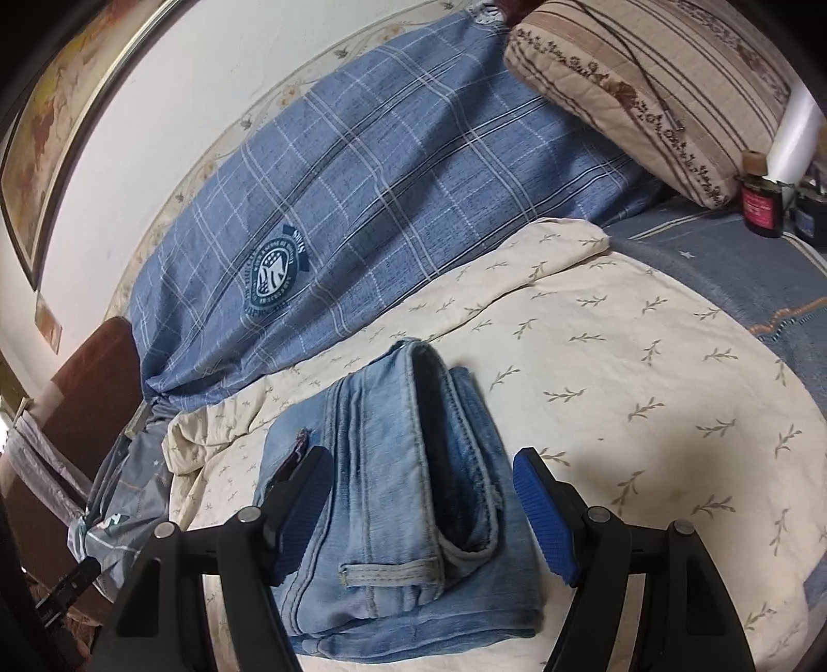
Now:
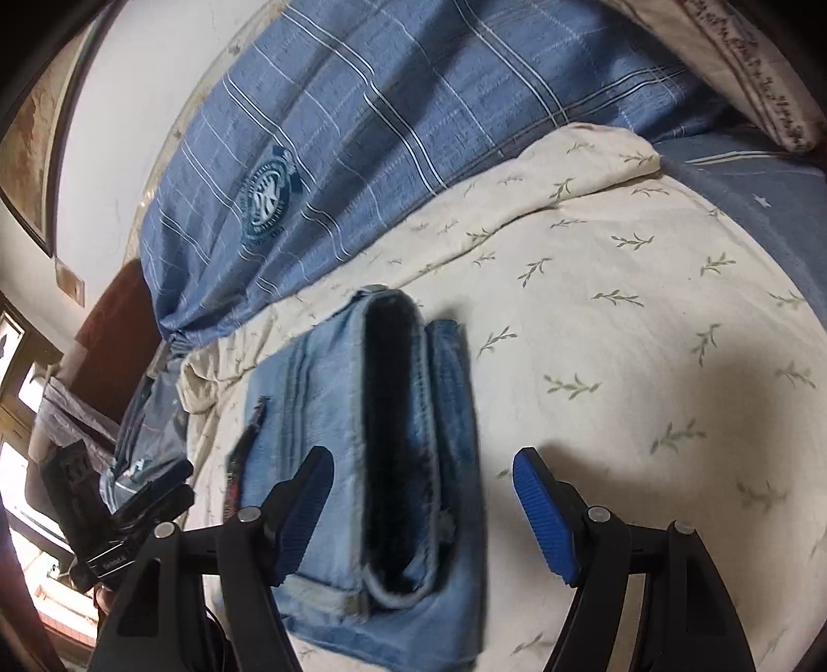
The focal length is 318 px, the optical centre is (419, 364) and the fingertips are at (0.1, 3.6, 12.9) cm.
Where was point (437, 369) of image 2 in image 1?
[463, 398]
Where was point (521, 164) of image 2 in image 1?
[505, 252]
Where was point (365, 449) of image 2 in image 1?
[424, 448]
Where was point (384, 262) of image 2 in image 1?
[388, 336]
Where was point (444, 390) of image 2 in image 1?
[471, 411]
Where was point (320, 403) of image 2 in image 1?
[374, 423]
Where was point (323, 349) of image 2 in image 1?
[372, 383]
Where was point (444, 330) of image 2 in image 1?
[462, 374]
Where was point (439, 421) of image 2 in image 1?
[474, 430]
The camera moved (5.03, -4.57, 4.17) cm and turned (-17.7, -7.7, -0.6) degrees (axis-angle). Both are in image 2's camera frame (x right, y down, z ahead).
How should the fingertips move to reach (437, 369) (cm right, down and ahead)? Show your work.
Match in image 1: (463, 398)
Lens distortion: small
Corrected for the turn = (463, 398) rotated by (17.7, 7.7, 0.6) degrees = (509, 299)
Disparity in x = 509 - 437 = 72 px
Pixels from centre = 509 - 419 = 90 px
Depth = (focal length * move right - pixels from centre * move ahead) / disparity = (318 * 5.03 - 90 * 4.17) / 72 = (1599.54 - 375.3) / 72 = 1224.24 / 72 = 17.0 cm
Right of the camera = (x - centre x) * depth / focal length = (437 - 419) * 17.0 / 318 = 1.0 cm
Down from the camera = (y - centre y) * depth / focal length = (369 - 364) * 17.0 / 318 = 0.3 cm
Offset = (right, down, depth) - fingertips = (1.0, 0.3, 17.0) - (0.1, 3.6, 12.9) = (0.9, -3.3, 4.1) cm
Between the fingers? no
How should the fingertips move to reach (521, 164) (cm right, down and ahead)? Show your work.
Match in image 1: (505, 252)
Lens distortion: too large to triangulate
Estimated depth ≈ 22.1 cm
Right of the camera ≈ 8.7 cm
Down from the camera ≈ -17.1 cm
Offset = (right, down, depth) - fingertips = (8.7, -17.1, 22.1) - (0.1, 3.6, 12.9) = (8.6, -20.7, 9.2) cm
Between the fingers? no
